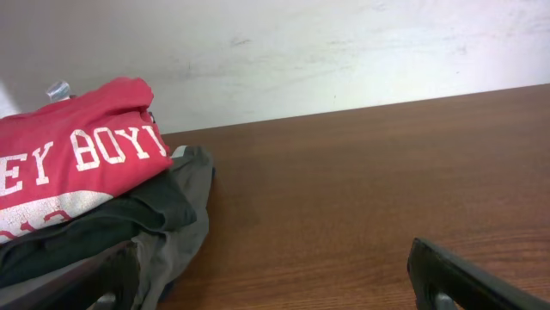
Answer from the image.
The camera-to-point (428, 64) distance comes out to 58.7 cm.
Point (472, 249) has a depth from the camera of 28.2 cm.
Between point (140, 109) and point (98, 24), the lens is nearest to point (140, 109).
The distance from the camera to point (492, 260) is 26.8 cm.
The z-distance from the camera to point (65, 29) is 53.0 cm.
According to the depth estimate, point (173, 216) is 25.2 cm from the camera.
